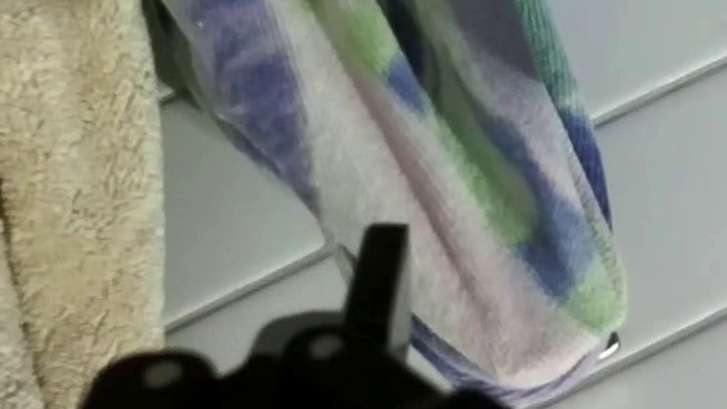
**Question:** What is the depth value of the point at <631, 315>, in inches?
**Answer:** 11.3

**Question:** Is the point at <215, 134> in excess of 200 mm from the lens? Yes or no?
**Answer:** Yes

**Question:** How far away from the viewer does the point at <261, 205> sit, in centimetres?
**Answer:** 31.3

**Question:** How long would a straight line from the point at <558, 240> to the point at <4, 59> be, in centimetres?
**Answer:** 14.1

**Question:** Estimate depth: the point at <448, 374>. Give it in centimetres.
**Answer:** 23.1

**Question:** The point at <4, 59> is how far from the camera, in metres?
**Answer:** 0.235

